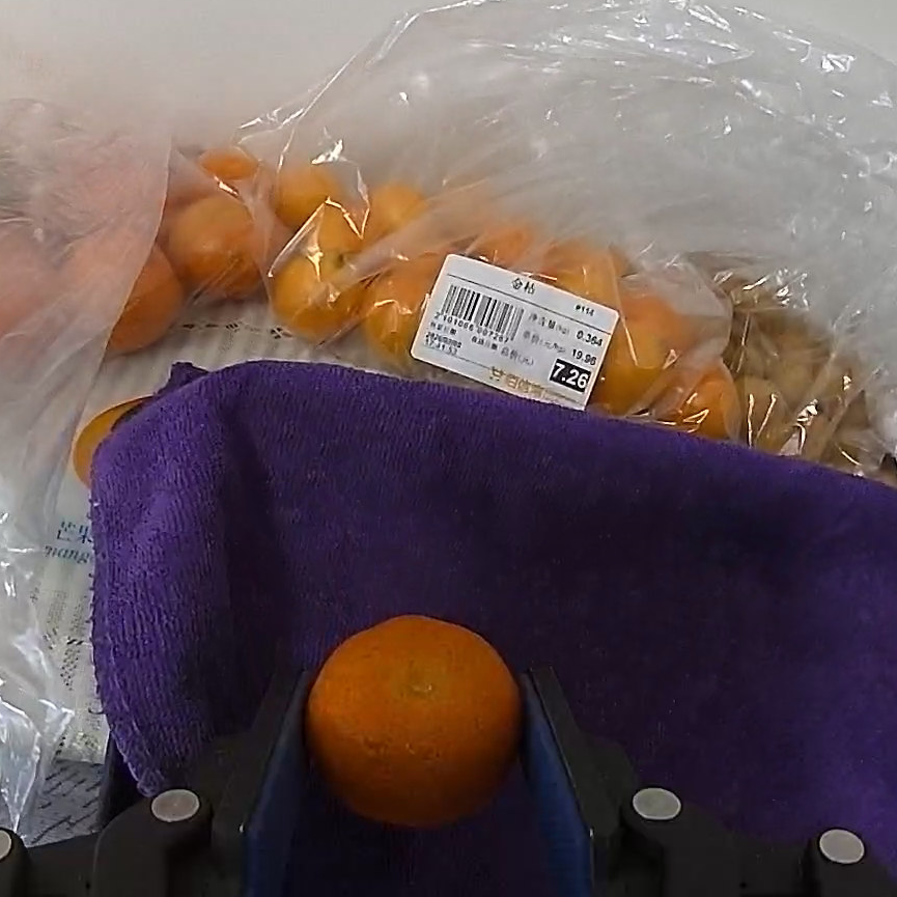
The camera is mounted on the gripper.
> Which half of the photo would a careless crop have to discard to lose the part of the purple towel at (766, 623), left or right?
Right
> If a spotlight crossed the photo starting at the right edge, would it light the purple towel at (766, 623) after or before lighting the centre?
Before
